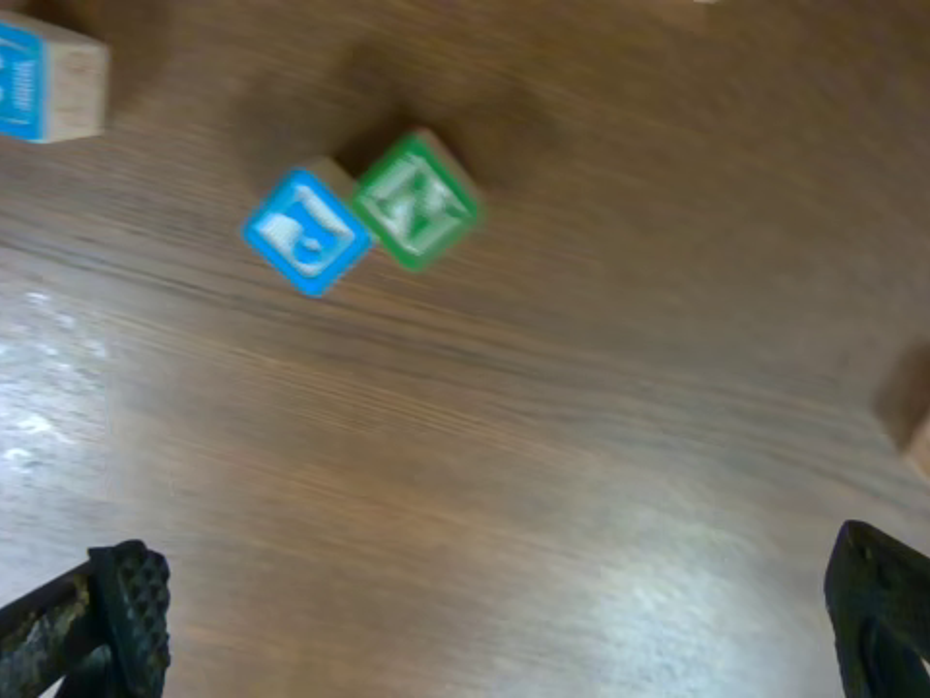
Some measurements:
> Going left to right through the image, is the green-faced cube near (419, 200) the first of the green-faced cube near (419, 200) and the blue-faced cube near (18, 68) you would count?
no
> Shove the blue-faced cube near (18, 68) toward the green-faced cube near (419, 200): does it go right or left in this picture?
right
